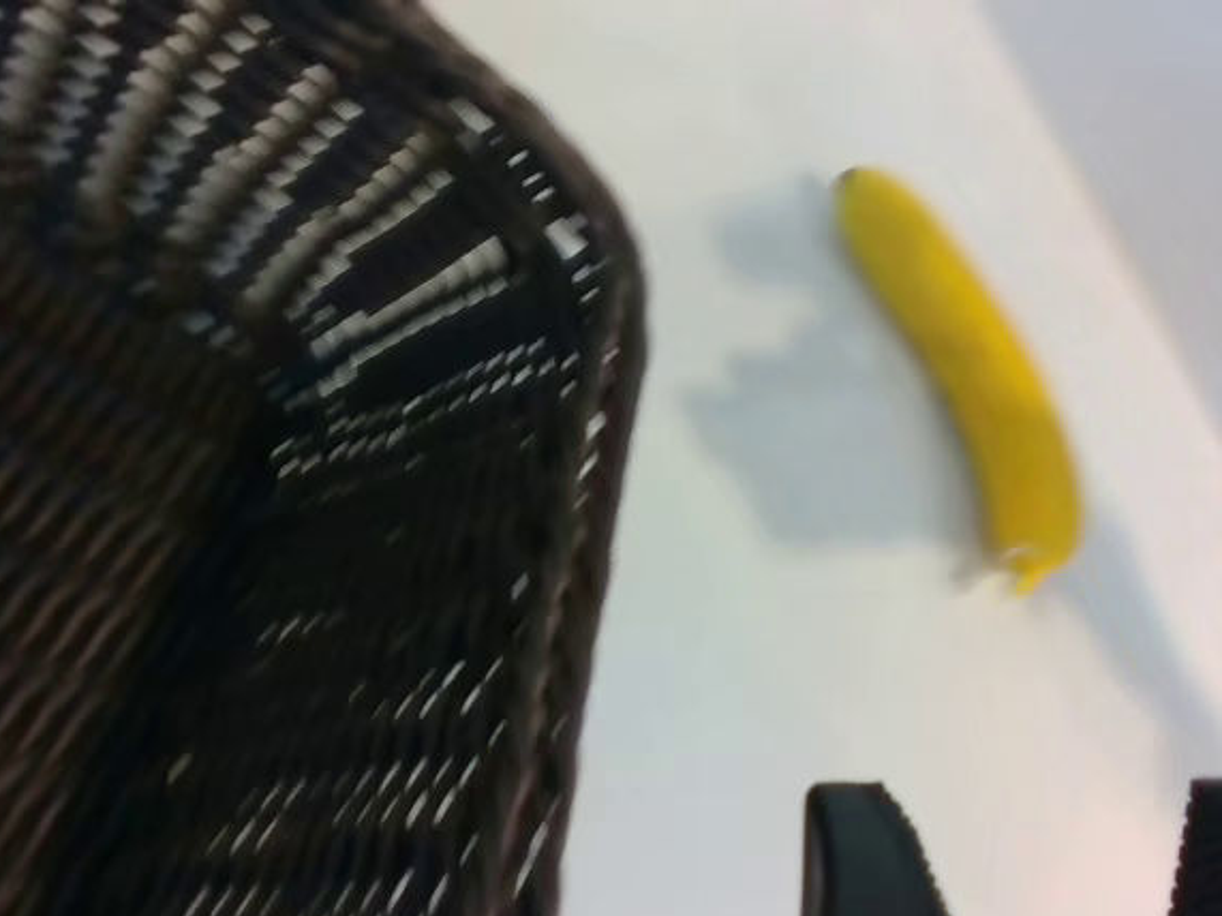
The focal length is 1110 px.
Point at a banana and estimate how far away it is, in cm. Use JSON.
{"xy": [910, 262], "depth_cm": 44.6}
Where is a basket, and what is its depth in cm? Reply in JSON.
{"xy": [249, 304], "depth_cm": 28.3}
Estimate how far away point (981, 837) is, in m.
0.404
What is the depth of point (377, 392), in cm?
27.2
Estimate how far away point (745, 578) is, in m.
0.371
